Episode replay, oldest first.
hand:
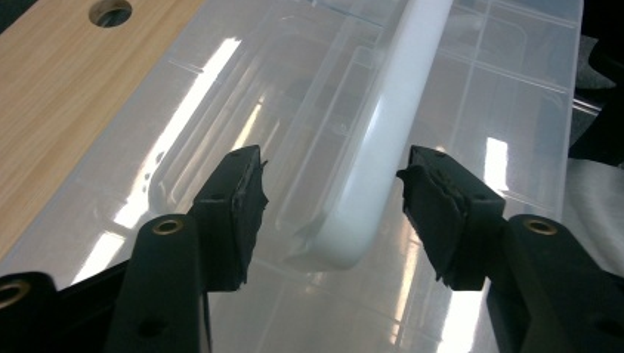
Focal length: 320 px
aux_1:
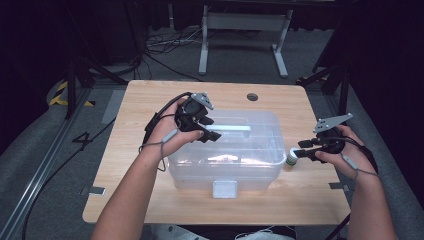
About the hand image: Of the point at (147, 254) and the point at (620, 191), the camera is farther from the point at (620, 191).
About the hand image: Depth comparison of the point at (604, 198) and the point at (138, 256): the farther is the point at (604, 198).
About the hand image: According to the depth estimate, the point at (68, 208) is 29.1 centimeters from the camera.
